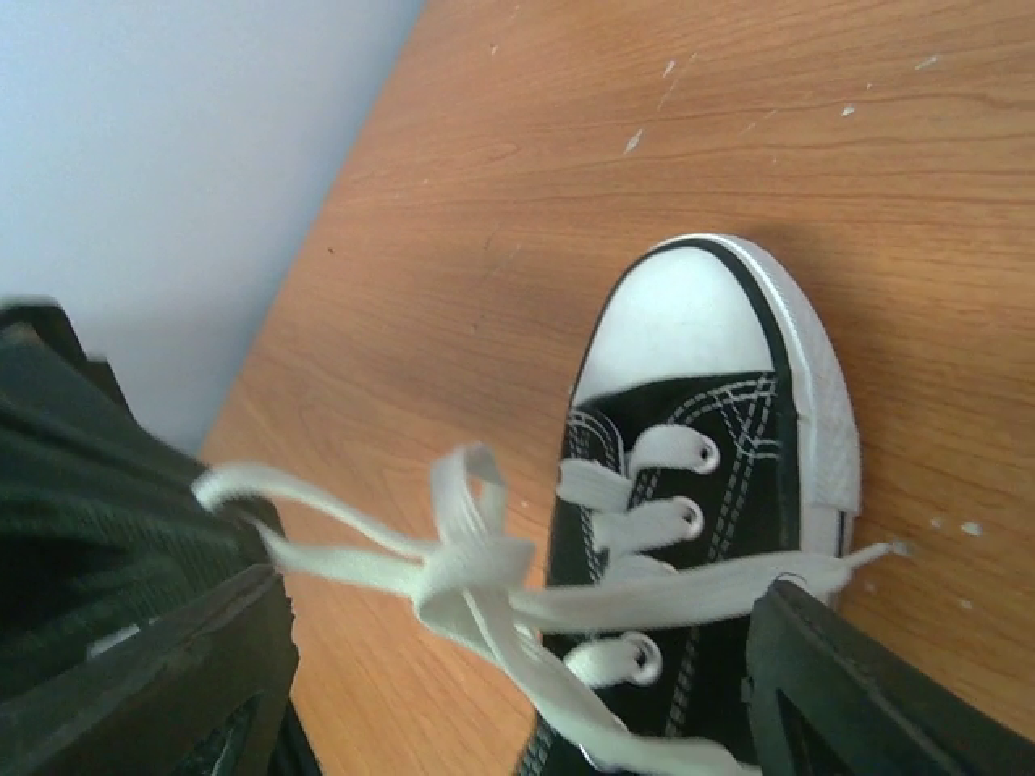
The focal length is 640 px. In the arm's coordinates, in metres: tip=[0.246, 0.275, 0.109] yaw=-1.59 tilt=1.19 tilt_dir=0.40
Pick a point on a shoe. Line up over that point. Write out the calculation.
Shoe: pixel (709, 485)
Spot straight below the gripper: (734, 659)
Error right in the picture ≈ 0.001 m
Error up in the picture ≈ 0.037 m
Picture right, in the arm's axes = (cos(yaw), sin(yaw)) = (cos(-1.59), sin(-1.59)) = (-0.019, -1.000)
Picture up, in the arm's axes = (-sin(yaw), cos(yaw)) = (1.000, -0.019)
Move = error right · picture right + error up · picture up = 0.001 · (-0.019, -1.000) + 0.037 · (1.000, -0.019) = (0.037, -0.002) m
New position = tip + move = (0.246, 0.275) + (0.037, -0.002) = (0.283, 0.273) m
Length of the move = √(0.037² + (-0.002)²) = 0.037 m
Already lined up (within 0.02 m)? 0.037 ≥ 0.02, so no
